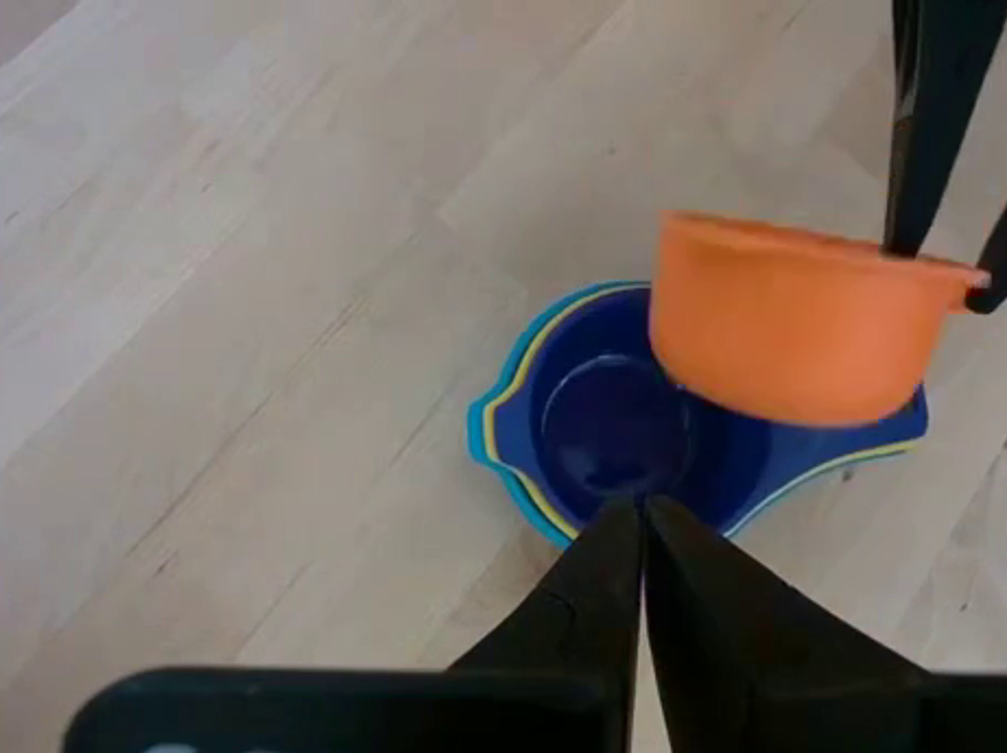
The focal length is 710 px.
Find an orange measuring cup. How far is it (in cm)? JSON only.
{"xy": [798, 317], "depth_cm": 14.4}
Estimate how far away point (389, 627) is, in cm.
23.4
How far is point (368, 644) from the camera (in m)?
0.23
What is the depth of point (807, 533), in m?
0.27
